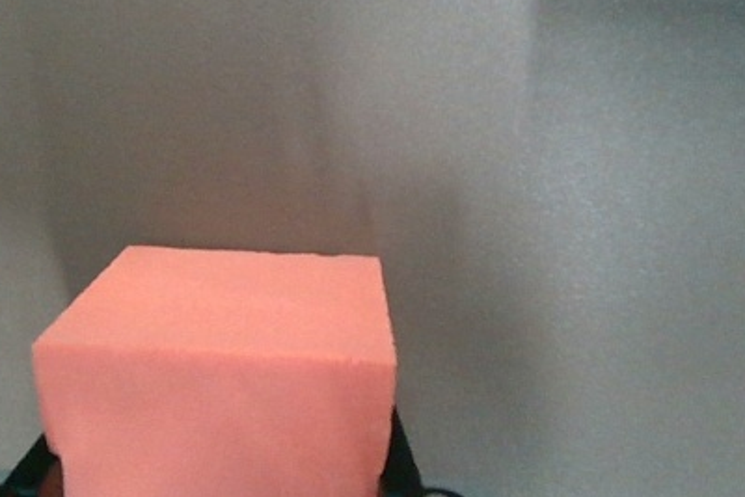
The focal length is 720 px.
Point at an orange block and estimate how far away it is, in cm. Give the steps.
Position in the image: (218, 382)
Edges: (47, 436), (388, 436)
Span in pixels = 388 - 47 = 341 px
Actual span ≈ 5.8 cm
Distance from the camera = focal length * actual span / span in pixels = 720 * 5.8 / 341 = 12.2 cm
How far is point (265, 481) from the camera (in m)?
0.12
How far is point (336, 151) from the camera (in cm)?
16.9
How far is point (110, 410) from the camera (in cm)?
12.0
